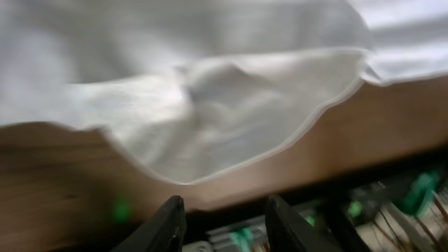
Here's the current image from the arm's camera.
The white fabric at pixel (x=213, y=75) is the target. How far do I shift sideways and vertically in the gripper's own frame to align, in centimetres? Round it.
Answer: In the end effector's frame, pointing the fingers straight at the white fabric at pixel (x=213, y=75) calls for a shift of 1 centimetre left and 3 centimetres up.
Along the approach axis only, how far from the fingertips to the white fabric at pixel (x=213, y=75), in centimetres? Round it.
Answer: The white fabric at pixel (x=213, y=75) is 9 centimetres ahead.
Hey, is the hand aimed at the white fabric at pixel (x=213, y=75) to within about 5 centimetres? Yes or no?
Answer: Yes
